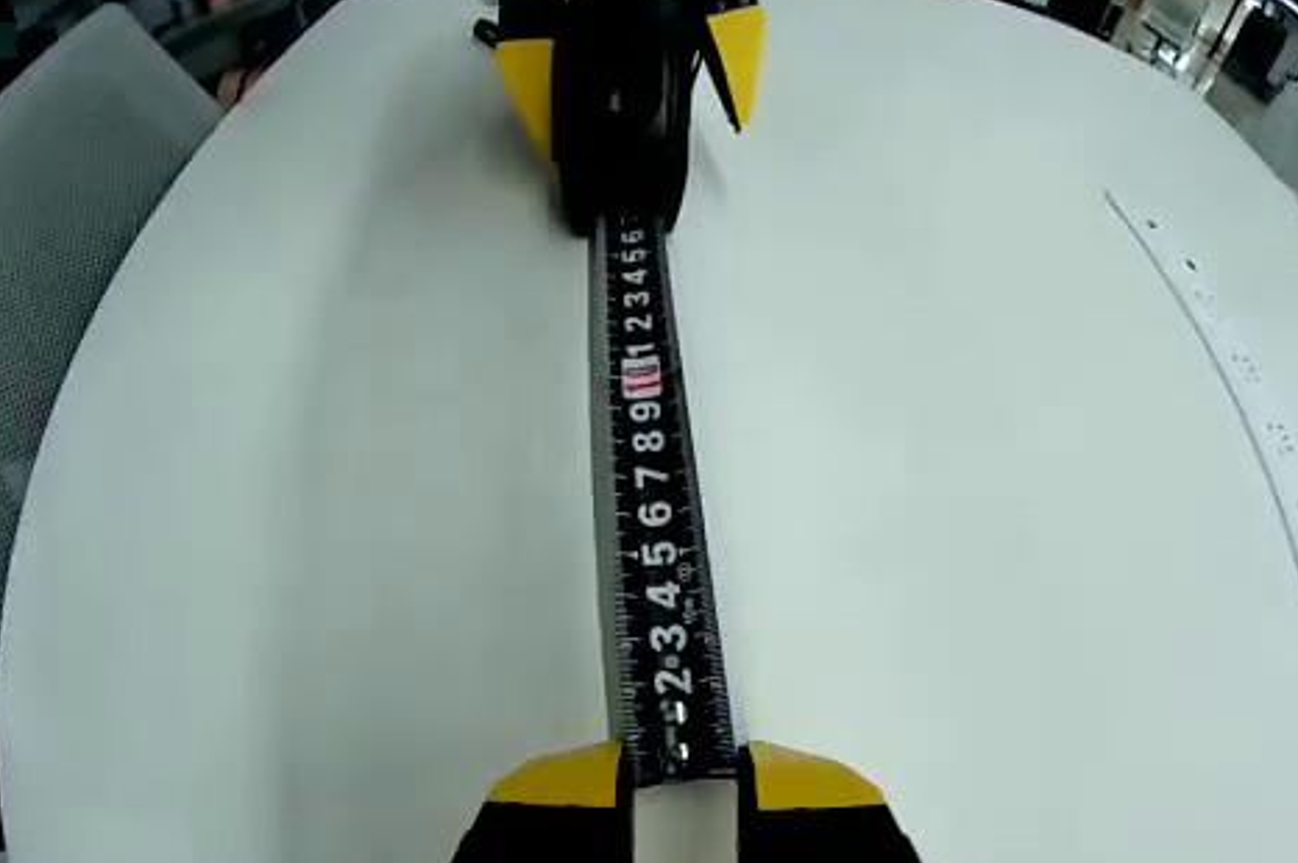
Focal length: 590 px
### Say the depth of the tape measure seen at (661,577). (Unit: cm) Roughly is fine. Answer in JSON.
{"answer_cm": 13}

### Can you tell whether the tape measure seen at (661,577) is broader than 5 centimetres? Answer in JSON.
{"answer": false}

